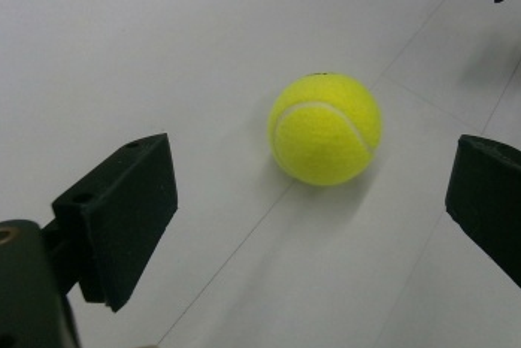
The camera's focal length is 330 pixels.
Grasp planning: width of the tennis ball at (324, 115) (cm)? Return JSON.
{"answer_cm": 6.3}

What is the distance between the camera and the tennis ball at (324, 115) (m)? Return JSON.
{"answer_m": 0.166}

